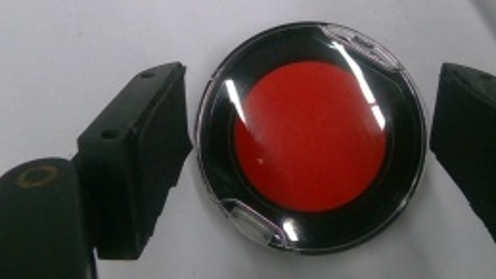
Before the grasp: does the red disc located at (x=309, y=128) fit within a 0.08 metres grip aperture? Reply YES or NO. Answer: YES
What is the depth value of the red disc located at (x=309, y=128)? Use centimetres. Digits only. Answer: 11.1
